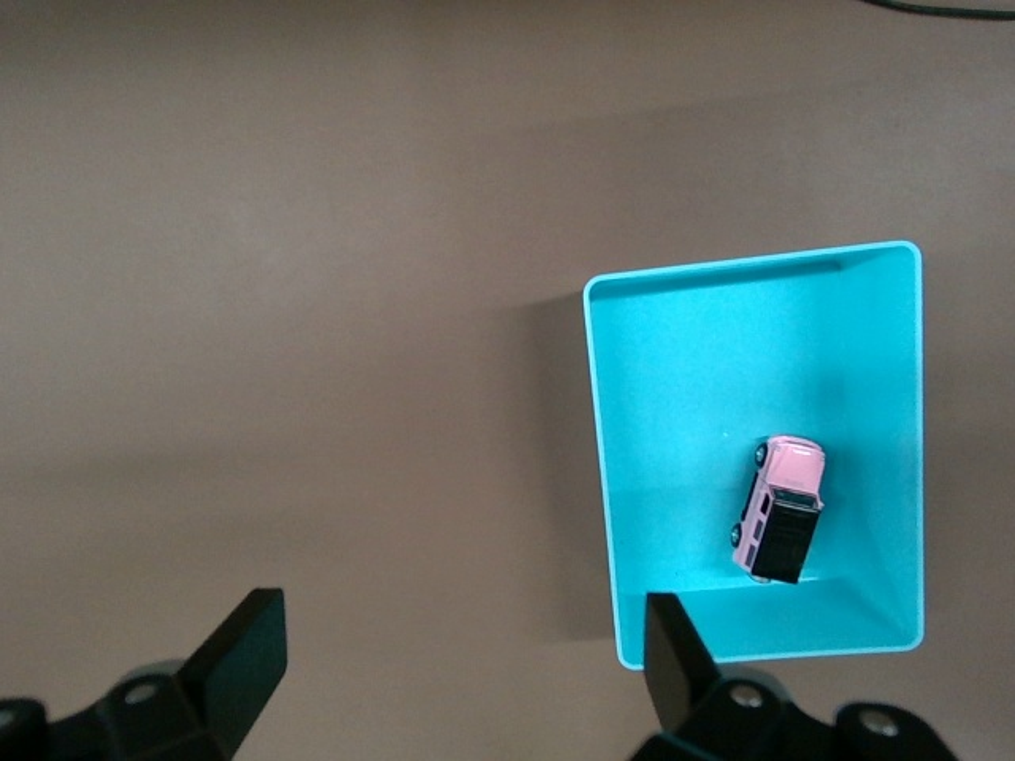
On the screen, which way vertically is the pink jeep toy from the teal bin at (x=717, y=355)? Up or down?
down

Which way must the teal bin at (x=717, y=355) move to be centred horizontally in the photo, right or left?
left

